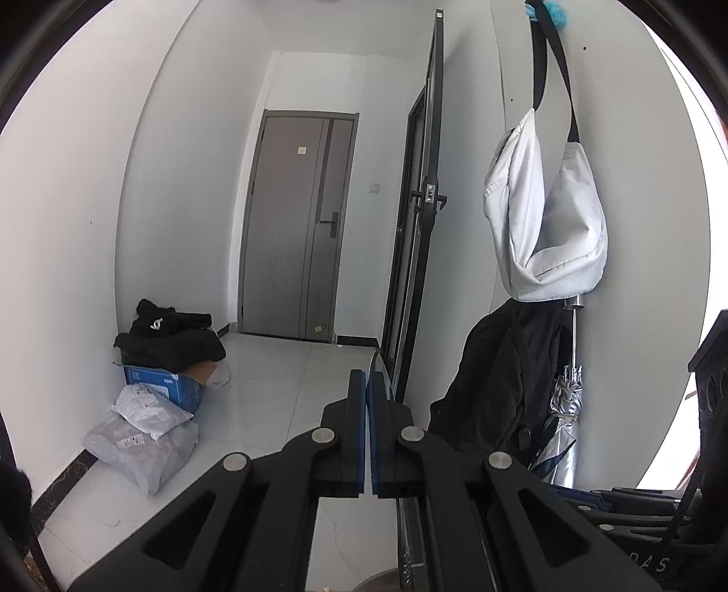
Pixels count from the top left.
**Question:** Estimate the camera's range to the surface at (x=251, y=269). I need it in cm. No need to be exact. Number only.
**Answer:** 225

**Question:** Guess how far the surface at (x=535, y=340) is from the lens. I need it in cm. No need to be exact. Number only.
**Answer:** 34

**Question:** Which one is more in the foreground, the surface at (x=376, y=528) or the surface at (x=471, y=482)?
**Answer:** surface at (x=471, y=482)

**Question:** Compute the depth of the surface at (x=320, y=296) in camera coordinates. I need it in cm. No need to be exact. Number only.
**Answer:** 234

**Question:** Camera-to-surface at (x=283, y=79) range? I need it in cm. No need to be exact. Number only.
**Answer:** 184

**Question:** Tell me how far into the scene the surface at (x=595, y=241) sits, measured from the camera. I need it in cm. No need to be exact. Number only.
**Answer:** 26

